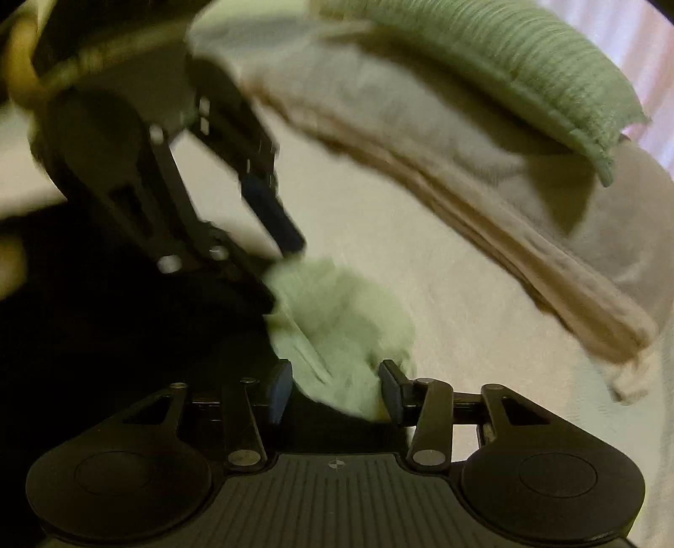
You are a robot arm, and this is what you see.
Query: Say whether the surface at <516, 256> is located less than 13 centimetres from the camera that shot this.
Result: No.
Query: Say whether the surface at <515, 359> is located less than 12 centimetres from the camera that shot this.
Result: No.
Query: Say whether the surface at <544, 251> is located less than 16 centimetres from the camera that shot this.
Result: No.
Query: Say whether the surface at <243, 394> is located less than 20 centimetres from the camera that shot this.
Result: Yes.
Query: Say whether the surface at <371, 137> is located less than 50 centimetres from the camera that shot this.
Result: Yes.
